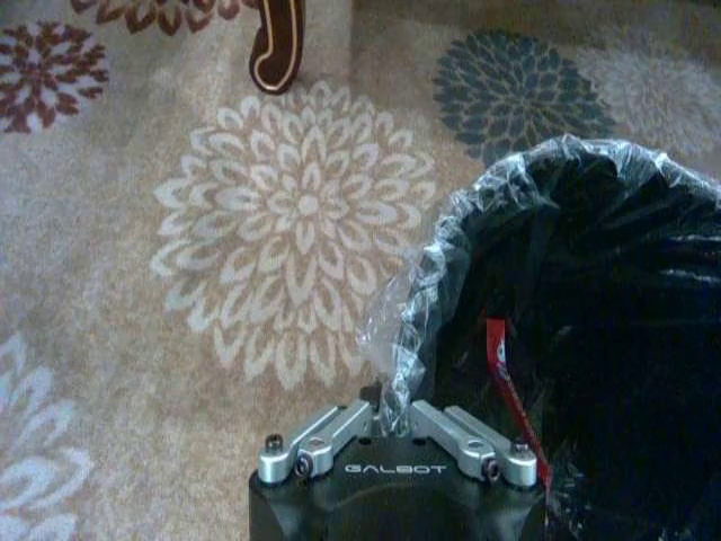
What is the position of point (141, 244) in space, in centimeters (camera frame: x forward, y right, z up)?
(50.6, -31.3, 2.9)

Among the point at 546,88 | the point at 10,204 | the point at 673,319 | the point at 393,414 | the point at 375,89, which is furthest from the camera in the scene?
the point at 546,88

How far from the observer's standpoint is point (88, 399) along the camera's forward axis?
41.9cm

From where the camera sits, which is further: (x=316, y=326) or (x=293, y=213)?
(x=293, y=213)

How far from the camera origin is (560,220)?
0.221 metres

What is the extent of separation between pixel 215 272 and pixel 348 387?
220 mm

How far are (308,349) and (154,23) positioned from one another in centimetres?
58.3

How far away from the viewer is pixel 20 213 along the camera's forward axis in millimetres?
502

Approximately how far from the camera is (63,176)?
53.4 centimetres

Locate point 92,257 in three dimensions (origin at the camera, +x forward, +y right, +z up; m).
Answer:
(0.490, -0.370, 0.014)

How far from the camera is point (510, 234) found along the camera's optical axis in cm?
21.5

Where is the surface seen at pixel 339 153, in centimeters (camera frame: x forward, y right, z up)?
(61.1, -4.2, 14.9)

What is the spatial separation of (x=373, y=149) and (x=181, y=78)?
0.354 meters

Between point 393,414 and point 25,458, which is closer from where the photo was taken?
point 393,414

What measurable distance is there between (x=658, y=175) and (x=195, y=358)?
46.8 cm

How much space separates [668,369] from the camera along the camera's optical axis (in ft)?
0.760

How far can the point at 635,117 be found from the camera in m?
0.738

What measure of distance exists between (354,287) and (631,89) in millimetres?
714

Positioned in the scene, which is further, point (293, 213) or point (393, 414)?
point (293, 213)

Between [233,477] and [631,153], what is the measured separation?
422 mm

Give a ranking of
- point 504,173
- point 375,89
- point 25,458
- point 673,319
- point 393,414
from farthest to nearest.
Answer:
1. point 375,89
2. point 25,458
3. point 673,319
4. point 504,173
5. point 393,414

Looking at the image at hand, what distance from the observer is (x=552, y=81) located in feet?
2.478

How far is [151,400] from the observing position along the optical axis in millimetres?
427
